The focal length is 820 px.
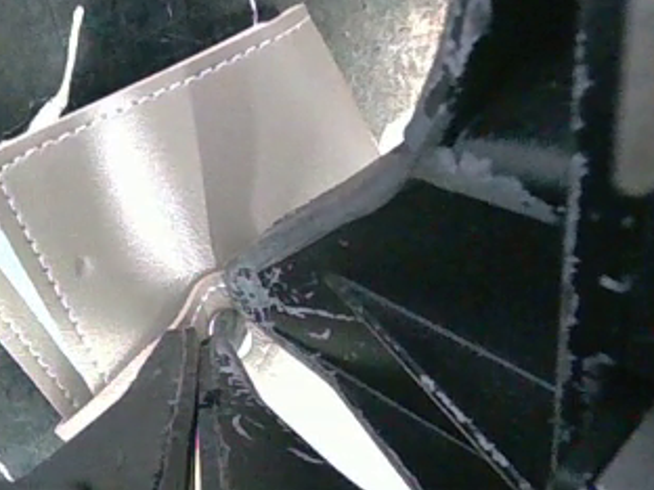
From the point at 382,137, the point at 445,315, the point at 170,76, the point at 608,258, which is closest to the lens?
the point at 608,258

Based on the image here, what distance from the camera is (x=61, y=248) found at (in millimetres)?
141

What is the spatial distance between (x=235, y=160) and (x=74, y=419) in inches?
2.36

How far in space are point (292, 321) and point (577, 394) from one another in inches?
2.65

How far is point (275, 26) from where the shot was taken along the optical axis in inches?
6.18

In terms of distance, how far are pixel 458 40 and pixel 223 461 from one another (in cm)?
4.9

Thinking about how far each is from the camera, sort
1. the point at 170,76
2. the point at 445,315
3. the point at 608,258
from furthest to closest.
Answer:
1. the point at 170,76
2. the point at 445,315
3. the point at 608,258

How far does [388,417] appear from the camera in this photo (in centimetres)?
12.7

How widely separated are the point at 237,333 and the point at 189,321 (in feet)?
0.03

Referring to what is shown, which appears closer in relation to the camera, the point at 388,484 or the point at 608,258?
the point at 608,258

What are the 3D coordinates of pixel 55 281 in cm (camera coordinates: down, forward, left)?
(0.7, 14.3, 4.9)

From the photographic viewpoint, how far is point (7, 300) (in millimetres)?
149

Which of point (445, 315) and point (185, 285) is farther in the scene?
point (185, 285)

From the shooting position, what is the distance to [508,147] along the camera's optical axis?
7.2cm

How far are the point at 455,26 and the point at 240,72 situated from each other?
89 mm

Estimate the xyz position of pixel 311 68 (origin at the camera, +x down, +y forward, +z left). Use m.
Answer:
(-0.034, 0.156, 0.003)

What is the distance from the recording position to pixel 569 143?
0.07m

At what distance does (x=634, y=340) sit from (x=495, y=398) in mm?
40

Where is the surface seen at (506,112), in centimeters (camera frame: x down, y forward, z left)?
(-1.1, 7.2, -1.5)

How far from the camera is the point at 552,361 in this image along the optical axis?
0.10 metres

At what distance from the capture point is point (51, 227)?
14.0cm

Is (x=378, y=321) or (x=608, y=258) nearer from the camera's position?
(x=608, y=258)

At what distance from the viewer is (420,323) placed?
109mm
